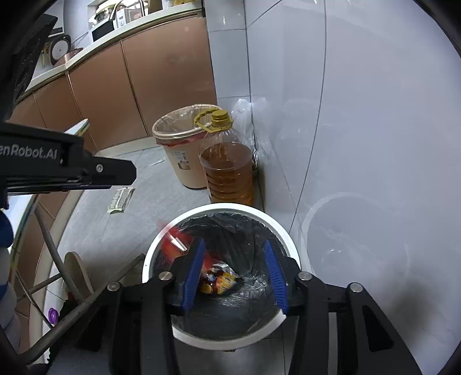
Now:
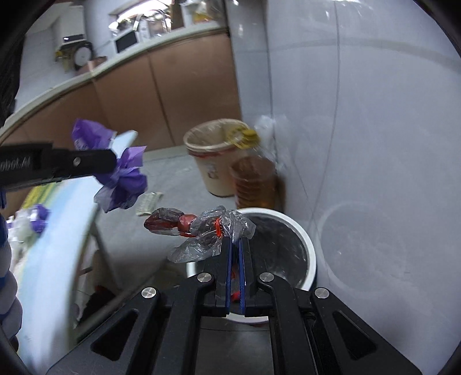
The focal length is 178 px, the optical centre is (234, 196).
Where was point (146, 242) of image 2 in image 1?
[116, 242]
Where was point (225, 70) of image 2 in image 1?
[201, 53]
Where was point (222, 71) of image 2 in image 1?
[197, 55]
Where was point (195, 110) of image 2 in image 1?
[168, 97]
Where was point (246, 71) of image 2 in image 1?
[221, 51]
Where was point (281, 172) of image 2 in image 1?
[260, 160]
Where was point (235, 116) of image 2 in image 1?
[210, 101]
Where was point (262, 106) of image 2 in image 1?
[239, 89]
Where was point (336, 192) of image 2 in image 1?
[330, 181]
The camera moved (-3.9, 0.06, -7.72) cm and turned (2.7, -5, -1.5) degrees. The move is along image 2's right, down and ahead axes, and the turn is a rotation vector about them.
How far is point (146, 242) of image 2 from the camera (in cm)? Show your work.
In image 1: (116, 242)
Lens distortion: too large to triangulate
Depth by eye ≈ 68.6 cm
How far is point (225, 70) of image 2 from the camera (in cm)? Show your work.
In image 1: (201, 53)
Lens distortion: too large to triangulate
Depth by eye ≈ 74.8 cm
